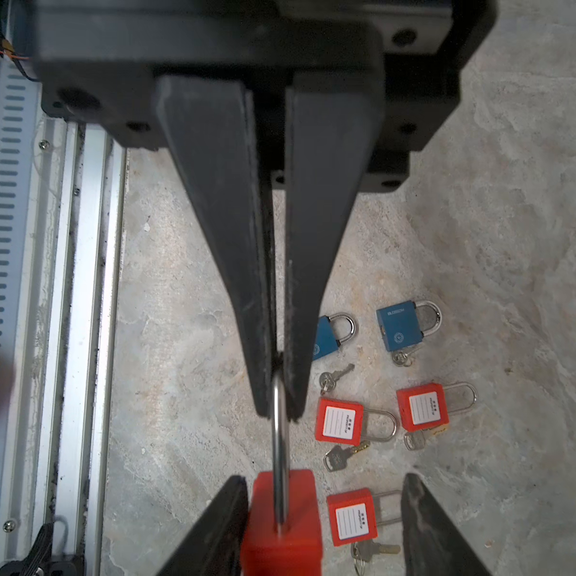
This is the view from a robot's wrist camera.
Direction to move the gripper sideways, toward the blue padlock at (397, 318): right.
the location of the key at (330, 377) relative to the blue padlock at (397, 318), in camera left/right, up/down, forward/back: 0.07 m left, 0.06 m down and 0.00 m forward
